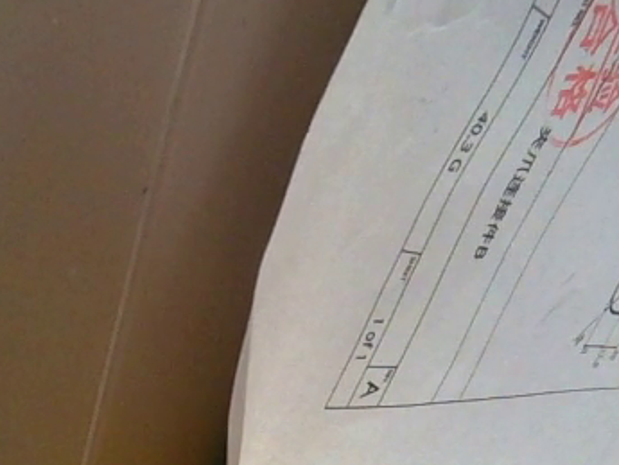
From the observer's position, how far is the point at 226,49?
63mm

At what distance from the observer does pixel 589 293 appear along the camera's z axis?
142mm

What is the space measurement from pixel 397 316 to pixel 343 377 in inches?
0.46

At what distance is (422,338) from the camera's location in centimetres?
10.8

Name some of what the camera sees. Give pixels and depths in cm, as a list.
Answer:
- white sheet (494, 232): 10.8 cm

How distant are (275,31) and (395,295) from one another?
0.04m

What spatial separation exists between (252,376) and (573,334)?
8.6 centimetres

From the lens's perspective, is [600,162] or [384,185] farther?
[600,162]

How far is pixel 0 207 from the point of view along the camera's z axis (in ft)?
0.17

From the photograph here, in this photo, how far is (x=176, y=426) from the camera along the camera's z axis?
0.08m

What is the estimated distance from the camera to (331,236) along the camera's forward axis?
0.275 ft

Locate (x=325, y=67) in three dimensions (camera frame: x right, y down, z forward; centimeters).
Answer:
(0.1, -1.6, 7.2)

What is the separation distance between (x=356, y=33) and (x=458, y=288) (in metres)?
0.05

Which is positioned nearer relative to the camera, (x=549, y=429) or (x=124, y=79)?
(x=124, y=79)

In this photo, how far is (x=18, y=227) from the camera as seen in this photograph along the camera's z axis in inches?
2.17

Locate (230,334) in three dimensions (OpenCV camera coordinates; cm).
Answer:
(-0.9, 1.2, 8.0)

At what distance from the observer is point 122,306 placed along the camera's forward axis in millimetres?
66

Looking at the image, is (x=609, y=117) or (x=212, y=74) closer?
(x=212, y=74)
